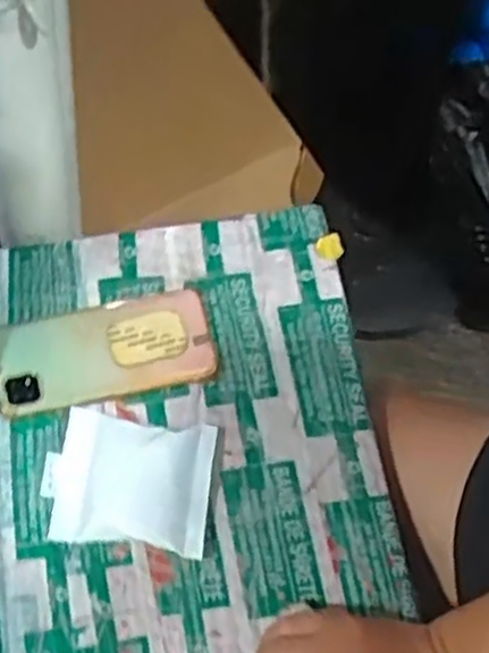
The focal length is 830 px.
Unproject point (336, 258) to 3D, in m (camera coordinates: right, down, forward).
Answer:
(0.070, -0.049, 0.692)

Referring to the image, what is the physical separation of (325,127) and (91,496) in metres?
0.904

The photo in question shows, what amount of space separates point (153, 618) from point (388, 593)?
162 millimetres

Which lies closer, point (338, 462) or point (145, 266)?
point (338, 462)

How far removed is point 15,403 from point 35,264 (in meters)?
0.123

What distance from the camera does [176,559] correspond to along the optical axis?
0.557 m

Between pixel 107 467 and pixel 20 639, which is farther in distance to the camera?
pixel 107 467

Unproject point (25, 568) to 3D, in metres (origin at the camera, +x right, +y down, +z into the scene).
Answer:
(-0.150, 0.166, 0.543)

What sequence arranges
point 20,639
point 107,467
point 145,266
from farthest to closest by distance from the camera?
point 145,266, point 107,467, point 20,639

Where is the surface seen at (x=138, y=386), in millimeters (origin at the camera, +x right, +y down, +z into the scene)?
(-78, 45, 613)

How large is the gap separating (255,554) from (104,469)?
4.78 inches

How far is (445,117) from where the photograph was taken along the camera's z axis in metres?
1.270

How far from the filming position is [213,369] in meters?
0.623

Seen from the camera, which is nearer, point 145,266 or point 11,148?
point 11,148

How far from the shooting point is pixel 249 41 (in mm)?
1396

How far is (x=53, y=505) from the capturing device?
1.849 feet

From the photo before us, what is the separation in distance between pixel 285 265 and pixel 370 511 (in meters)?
0.206

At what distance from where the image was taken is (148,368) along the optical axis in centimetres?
61.7

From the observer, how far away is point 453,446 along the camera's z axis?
0.667 m

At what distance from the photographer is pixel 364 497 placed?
1.943ft

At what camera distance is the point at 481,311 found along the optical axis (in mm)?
1431

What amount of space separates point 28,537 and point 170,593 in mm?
107

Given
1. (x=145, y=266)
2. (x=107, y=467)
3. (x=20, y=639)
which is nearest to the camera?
(x=20, y=639)
